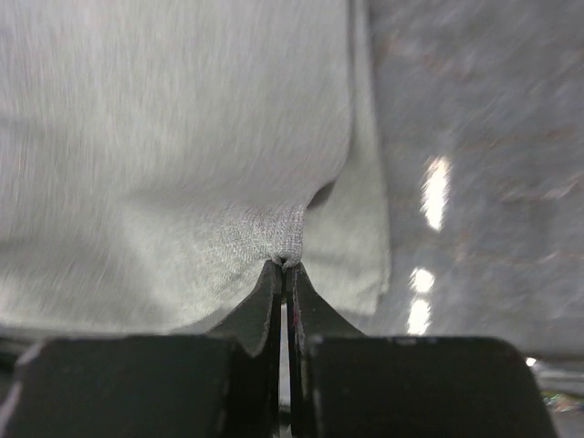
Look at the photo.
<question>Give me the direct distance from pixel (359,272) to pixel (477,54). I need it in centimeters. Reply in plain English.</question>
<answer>I'd say 14.0 centimetres.</answer>
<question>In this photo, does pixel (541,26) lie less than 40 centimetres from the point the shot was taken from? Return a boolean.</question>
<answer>True</answer>
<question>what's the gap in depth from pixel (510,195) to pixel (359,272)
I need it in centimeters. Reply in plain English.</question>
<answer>Roughly 3.3 centimetres farther from the camera.</answer>
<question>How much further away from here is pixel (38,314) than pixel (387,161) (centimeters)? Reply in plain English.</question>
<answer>Approximately 10.2 centimetres.</answer>
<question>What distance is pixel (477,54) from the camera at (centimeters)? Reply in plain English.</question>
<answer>Depth: 18.6 centimetres.</answer>
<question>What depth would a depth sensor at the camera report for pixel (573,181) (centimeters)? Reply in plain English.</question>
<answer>Somewhere near 18.9 centimetres.</answer>
